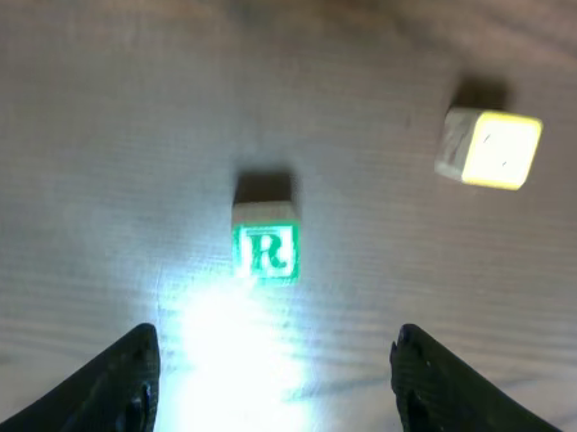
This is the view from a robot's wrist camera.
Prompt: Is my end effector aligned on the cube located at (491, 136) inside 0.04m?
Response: no

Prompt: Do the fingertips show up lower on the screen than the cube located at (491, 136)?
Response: Yes.

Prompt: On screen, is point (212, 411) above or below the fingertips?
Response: In the 2D image, point (212, 411) is below the fingertips.

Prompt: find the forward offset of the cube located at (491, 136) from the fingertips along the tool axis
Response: 10.5cm from the fingertips.

